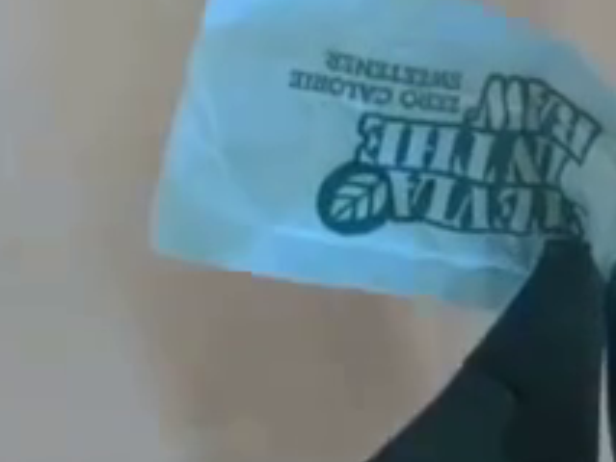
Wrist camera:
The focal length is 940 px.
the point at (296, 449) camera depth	19.3 centimeters
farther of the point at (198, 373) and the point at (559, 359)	The point at (198, 373)
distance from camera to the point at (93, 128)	18.6 centimeters
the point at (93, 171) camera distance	18.8 centimeters
